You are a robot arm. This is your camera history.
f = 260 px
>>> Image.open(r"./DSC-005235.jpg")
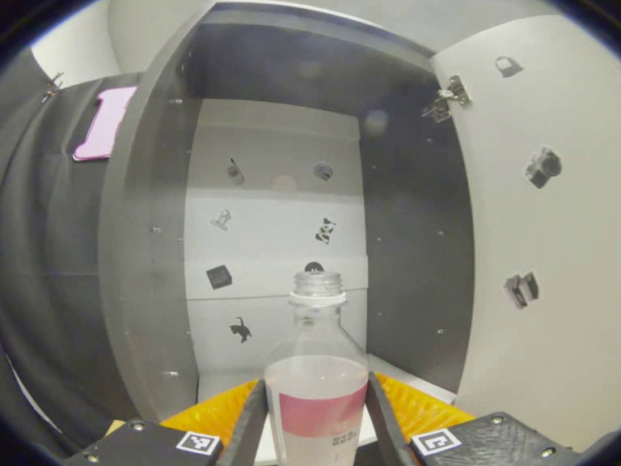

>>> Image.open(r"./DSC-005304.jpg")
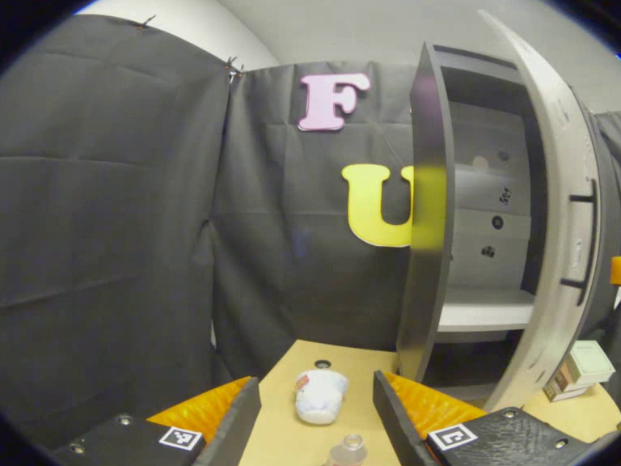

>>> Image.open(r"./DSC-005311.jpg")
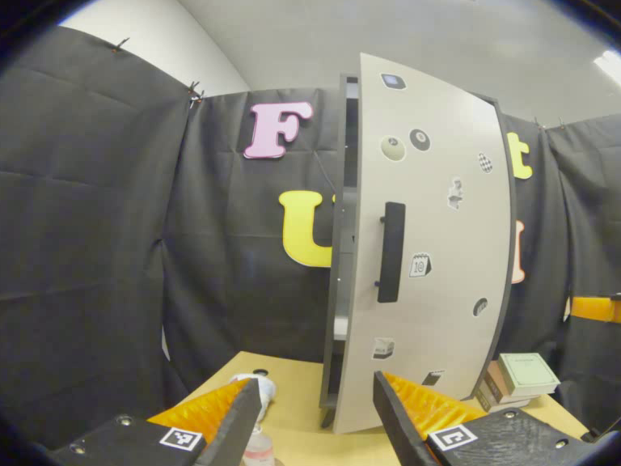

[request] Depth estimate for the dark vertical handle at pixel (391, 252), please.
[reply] 35.0 cm
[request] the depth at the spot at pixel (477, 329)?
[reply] 39.6 cm
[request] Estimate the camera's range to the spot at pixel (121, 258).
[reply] 75.9 cm
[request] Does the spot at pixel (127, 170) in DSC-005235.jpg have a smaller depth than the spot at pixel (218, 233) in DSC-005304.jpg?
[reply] yes
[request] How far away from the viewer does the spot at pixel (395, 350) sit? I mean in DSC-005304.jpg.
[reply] 86.5 cm
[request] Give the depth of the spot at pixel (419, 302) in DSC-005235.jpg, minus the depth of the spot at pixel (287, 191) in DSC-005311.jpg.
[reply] -62.5 cm
